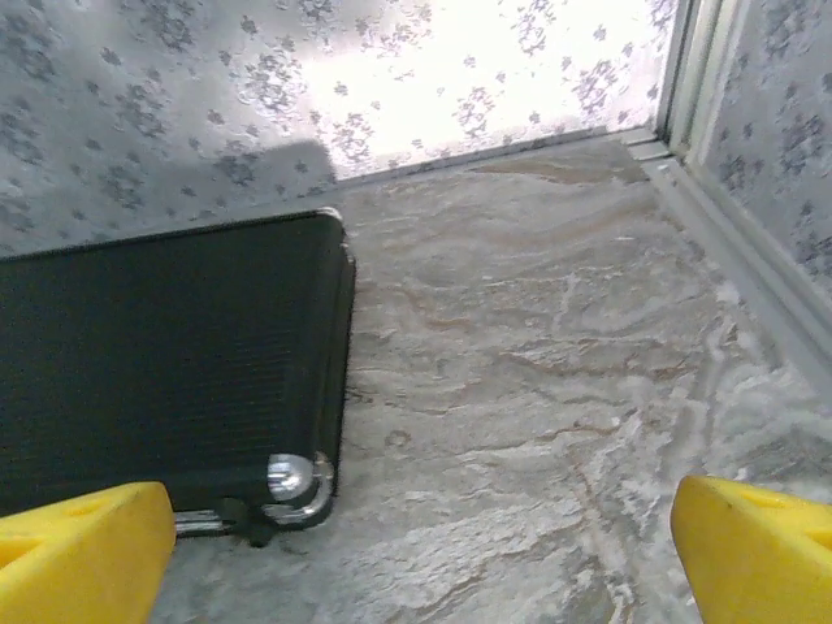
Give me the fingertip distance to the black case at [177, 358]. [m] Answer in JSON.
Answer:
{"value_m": 0.230}
